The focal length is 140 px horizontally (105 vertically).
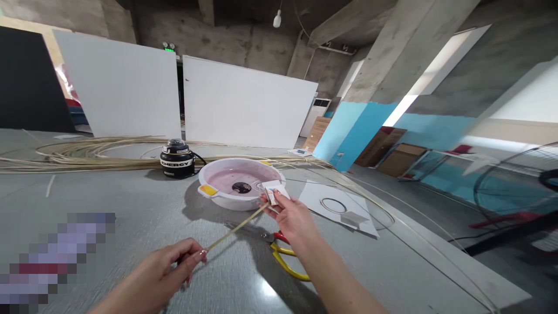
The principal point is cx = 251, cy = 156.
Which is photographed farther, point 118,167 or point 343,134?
point 343,134

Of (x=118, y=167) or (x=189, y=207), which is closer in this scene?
(x=189, y=207)

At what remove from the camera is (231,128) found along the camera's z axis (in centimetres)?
94.2

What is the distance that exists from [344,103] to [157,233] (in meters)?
2.958

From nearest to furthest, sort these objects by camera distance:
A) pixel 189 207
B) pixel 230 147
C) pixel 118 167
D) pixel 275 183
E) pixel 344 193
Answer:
pixel 275 183, pixel 189 207, pixel 118 167, pixel 344 193, pixel 230 147

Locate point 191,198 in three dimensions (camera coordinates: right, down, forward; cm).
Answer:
(-19.4, 18.3, 44.5)

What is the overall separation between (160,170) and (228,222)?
410 mm

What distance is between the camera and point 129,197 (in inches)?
16.94

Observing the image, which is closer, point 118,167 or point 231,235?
point 231,235

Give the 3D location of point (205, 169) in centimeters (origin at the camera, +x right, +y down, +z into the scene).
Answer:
(-15.1, 6.0, 45.3)

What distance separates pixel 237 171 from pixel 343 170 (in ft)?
10.526

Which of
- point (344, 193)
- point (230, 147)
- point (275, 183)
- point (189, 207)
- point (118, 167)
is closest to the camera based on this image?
point (275, 183)

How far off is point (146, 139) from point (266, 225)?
88.0cm

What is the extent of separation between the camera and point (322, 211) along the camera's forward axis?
0.467 metres

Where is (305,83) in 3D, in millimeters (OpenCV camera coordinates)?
(347, -604, 866)

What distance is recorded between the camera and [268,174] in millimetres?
540

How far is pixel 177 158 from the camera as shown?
0.499 metres

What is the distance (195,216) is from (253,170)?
29.4cm

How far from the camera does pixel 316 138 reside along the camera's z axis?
9.908 ft

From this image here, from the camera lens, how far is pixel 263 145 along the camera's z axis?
1065 millimetres

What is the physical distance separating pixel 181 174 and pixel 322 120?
3164 millimetres

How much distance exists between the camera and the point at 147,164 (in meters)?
0.558

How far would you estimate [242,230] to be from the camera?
1.158 ft
